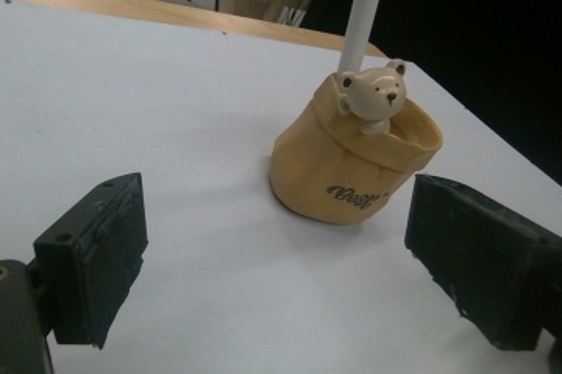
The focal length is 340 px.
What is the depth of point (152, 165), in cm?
20.3
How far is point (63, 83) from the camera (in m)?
0.222
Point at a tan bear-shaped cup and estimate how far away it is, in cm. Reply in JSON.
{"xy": [362, 137], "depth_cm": 17.6}
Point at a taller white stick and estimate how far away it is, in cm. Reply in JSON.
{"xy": [358, 44], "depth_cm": 18.9}
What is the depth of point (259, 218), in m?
0.207
